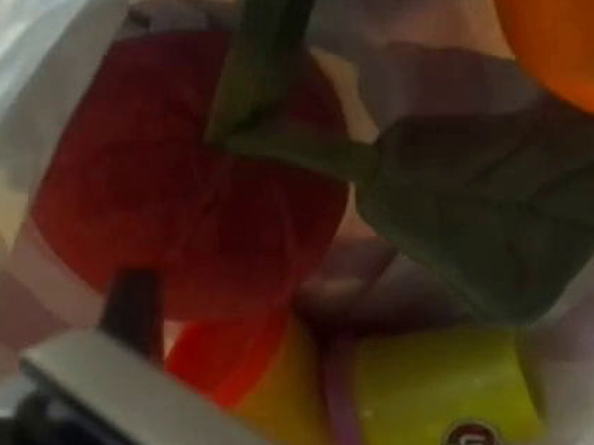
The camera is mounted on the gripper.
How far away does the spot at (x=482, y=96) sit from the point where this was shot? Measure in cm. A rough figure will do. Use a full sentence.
The spot at (x=482, y=96) has a depth from the camera of 28 cm.
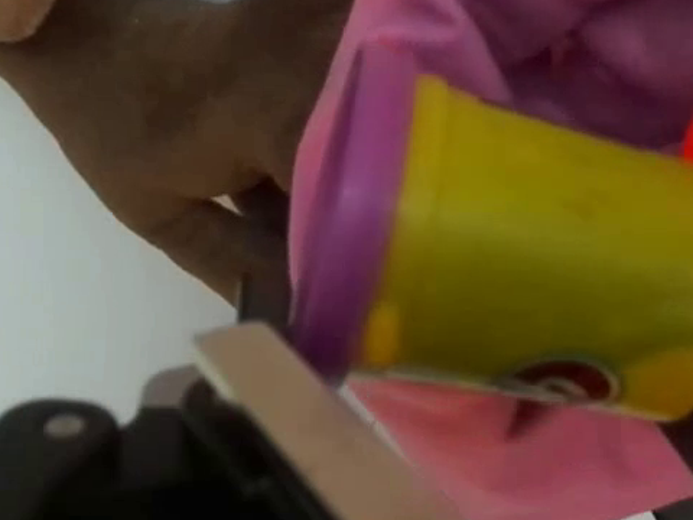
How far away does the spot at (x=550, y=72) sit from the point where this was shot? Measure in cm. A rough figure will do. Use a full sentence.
The spot at (x=550, y=72) has a depth from the camera of 21 cm.
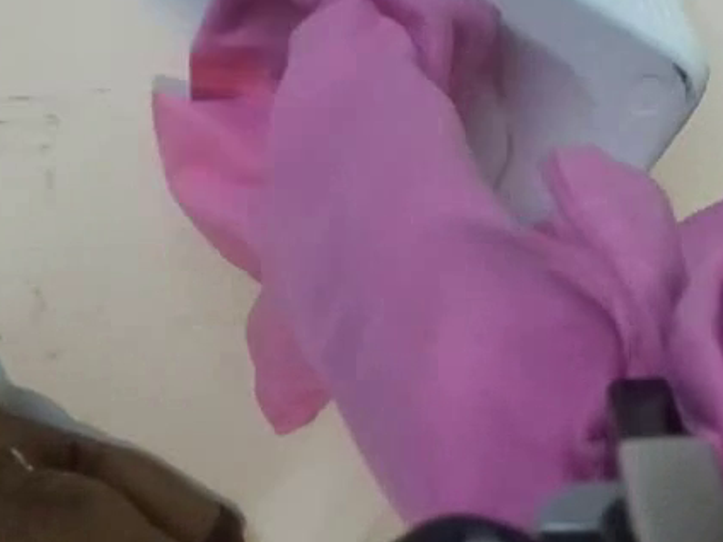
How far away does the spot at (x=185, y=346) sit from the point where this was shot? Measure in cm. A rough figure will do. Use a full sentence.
The spot at (x=185, y=346) has a depth from the camera of 44 cm.
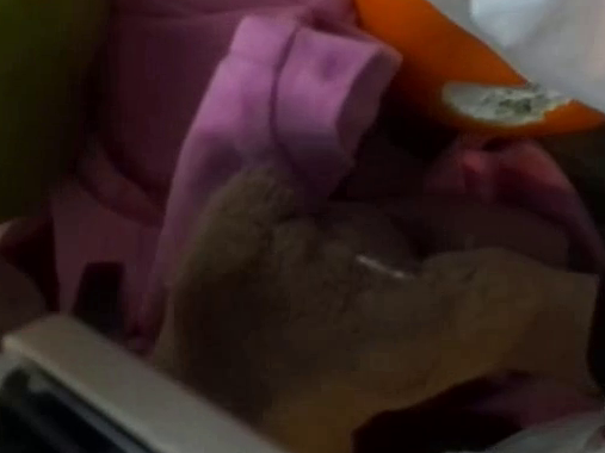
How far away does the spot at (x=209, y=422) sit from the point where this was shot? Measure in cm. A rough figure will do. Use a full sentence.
The spot at (x=209, y=422) has a depth from the camera of 10 cm.
